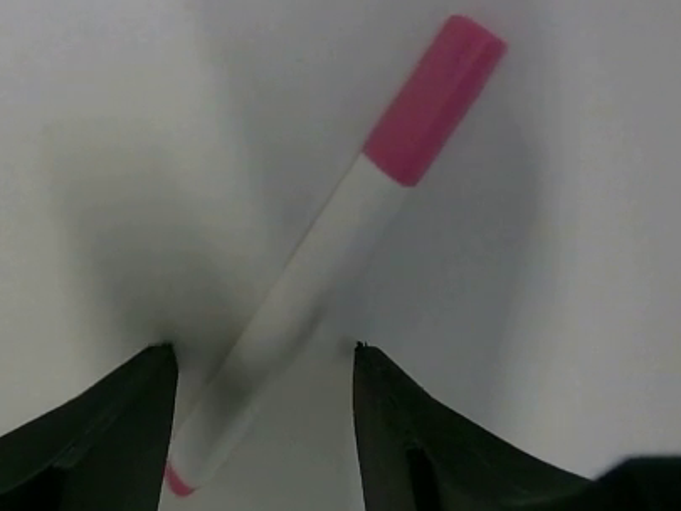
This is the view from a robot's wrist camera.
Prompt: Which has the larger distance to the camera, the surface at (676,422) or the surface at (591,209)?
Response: The surface at (676,422)

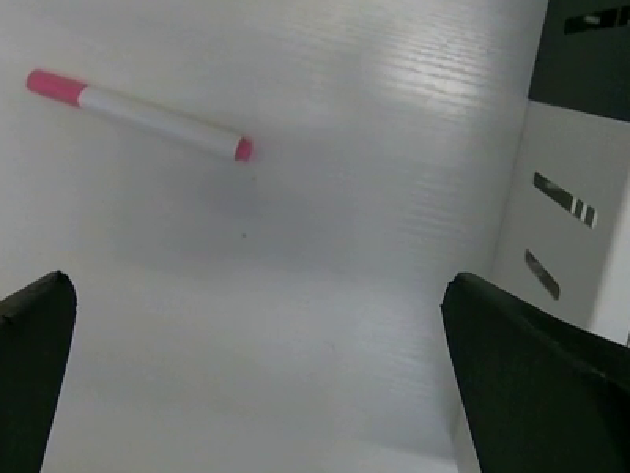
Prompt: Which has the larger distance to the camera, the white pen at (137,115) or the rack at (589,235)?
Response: The white pen

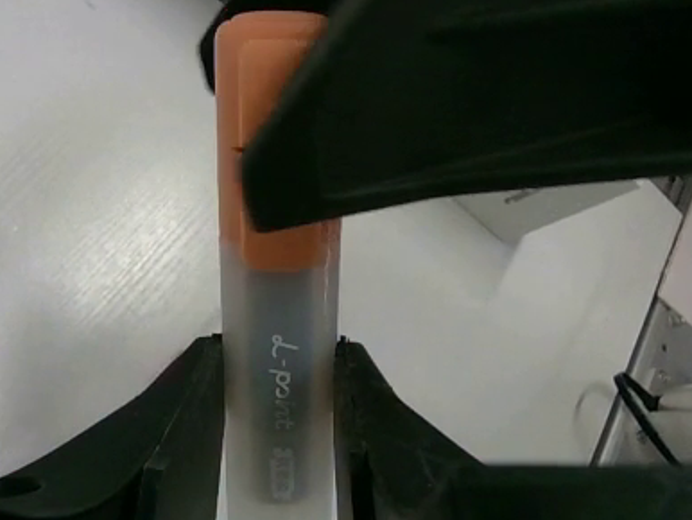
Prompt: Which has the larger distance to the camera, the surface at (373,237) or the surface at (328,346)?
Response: The surface at (373,237)

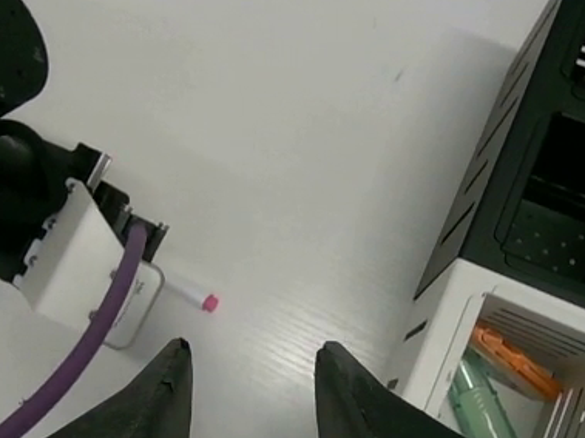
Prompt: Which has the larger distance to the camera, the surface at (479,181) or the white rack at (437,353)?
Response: The surface at (479,181)

